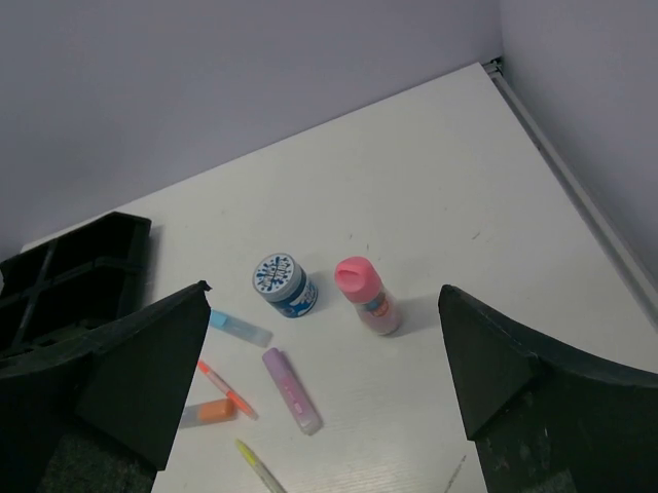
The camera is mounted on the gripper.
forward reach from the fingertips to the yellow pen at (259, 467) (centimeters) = 1.6
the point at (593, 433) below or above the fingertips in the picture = below
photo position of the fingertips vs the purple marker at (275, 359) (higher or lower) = higher
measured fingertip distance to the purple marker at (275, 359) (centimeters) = 39.1
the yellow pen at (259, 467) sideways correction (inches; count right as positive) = -3.3
